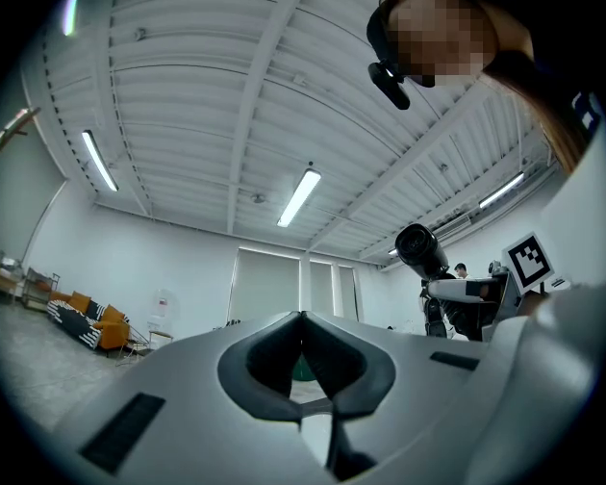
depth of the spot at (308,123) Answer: 1.58 m
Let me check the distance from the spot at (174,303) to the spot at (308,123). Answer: 4.23 m
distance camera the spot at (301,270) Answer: 4.40 m
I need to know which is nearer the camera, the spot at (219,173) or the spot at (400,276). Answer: The spot at (219,173)
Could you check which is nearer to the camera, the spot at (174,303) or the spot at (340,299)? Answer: The spot at (174,303)
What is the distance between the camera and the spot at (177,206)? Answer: 2.84 m
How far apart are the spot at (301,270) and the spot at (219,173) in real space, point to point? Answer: 3.34 m
